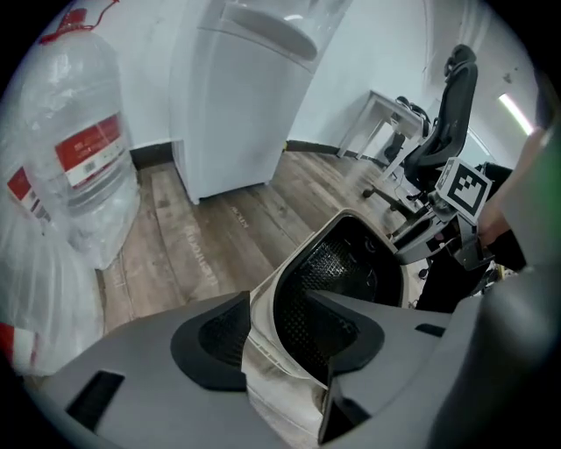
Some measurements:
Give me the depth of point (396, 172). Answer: about 2.084 m
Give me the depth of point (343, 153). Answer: about 1.200 m
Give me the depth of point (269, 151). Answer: about 0.369 m
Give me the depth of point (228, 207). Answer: about 0.372 m
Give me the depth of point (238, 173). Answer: about 0.363 m
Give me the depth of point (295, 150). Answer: about 0.843 m
